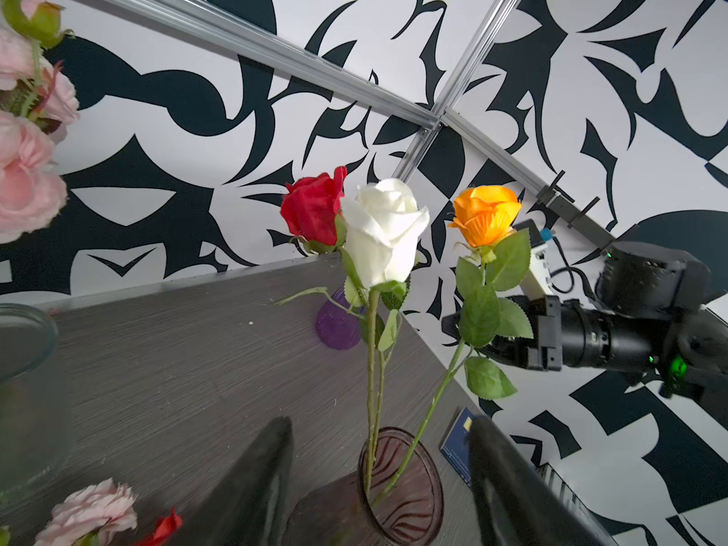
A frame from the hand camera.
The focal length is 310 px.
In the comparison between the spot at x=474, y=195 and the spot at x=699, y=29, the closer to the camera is the spot at x=474, y=195.
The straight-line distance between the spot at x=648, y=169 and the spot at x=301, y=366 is 28.7 inches.
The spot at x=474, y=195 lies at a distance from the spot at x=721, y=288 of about 22.7 inches.
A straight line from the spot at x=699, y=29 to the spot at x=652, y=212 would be 11.1 inches long.
